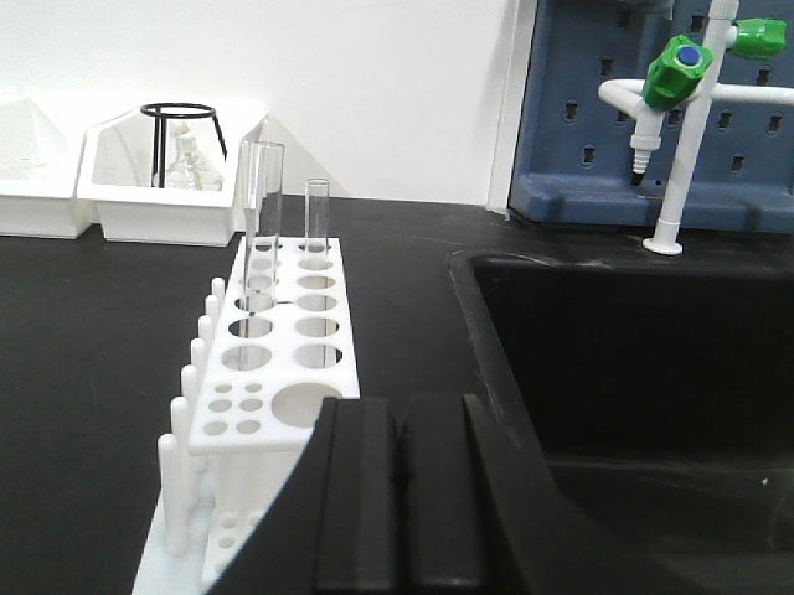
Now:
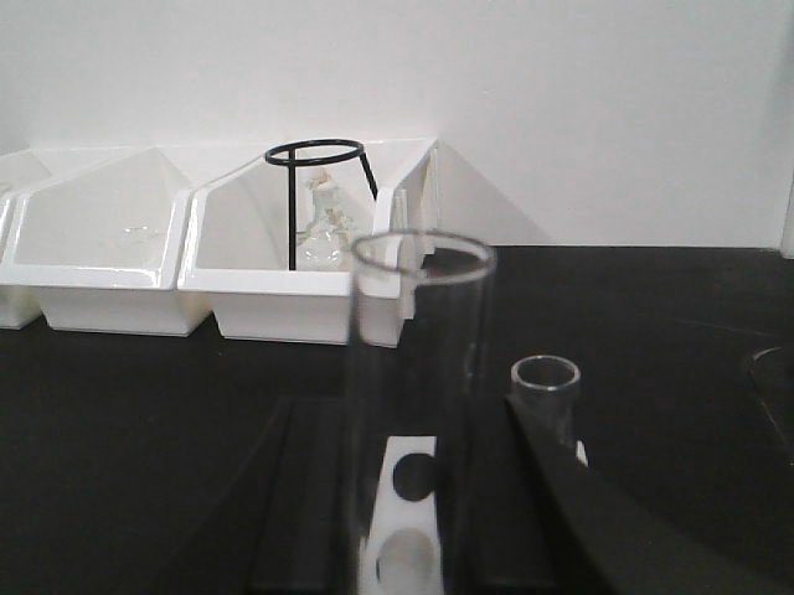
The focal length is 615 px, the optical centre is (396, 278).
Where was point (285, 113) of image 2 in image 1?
[147, 81]
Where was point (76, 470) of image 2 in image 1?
[19, 302]
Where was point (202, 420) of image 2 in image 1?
[105, 279]
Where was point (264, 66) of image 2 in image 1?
[132, 43]
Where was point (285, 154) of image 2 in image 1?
[154, 110]
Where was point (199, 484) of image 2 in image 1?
[112, 306]
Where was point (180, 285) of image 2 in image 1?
[79, 194]
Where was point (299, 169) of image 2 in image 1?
[168, 120]
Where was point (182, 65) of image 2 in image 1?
[60, 34]
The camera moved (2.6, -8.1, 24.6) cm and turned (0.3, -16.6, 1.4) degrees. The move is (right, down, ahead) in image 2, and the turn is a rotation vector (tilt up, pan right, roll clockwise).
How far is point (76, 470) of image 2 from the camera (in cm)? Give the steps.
Same point in image 1: (19, 302)
Lens distortion: small
Corrected for the turn = (19, 302) rotated by (-0.3, 16.6, -1.4) degrees = (233, 308)
Shift in y = 308 - 470 = -162 px
Pixels from centre = 308 - 278 = 30 px
Depth = (focal length * move down - pixels from centre * move ahead) / shift = (615 * (-8.1) - 30 * 24.6) / (-162) = (-4981.5 - 738) / (-162) = -5719.5 / (-162) = 35.3 cm
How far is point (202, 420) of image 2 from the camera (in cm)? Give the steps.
Same point in image 1: (105, 279)
Lens distortion: small
Corrected for the turn = (105, 279) rotated by (-0.3, 16.6, -1.4) degrees = (302, 286)
Shift in y = 286 - 420 = -134 px
Pixels from centre = 286 - 278 = 8 px
Depth = (focal length * move down - pixels from centre * move ahead) / shift = (615 * (-8.1) - 8 * 24.6) / (-134) = (-4981.5 - 196.8) / (-134) = -5178.3 / (-134) = 38.6 cm
